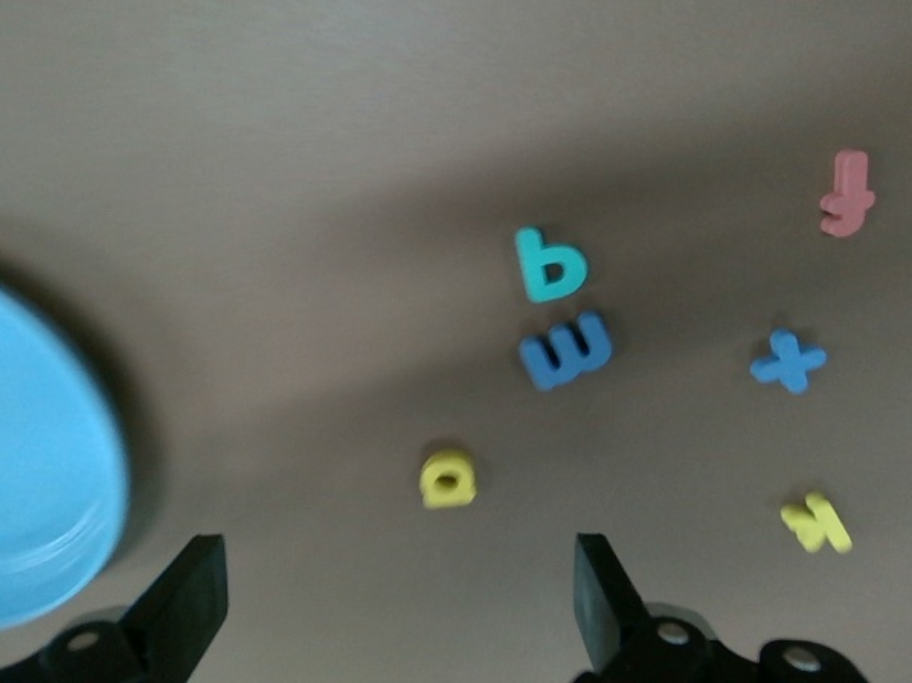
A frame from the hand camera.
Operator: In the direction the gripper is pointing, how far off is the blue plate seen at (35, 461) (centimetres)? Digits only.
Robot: 10.9
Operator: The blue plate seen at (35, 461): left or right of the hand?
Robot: left
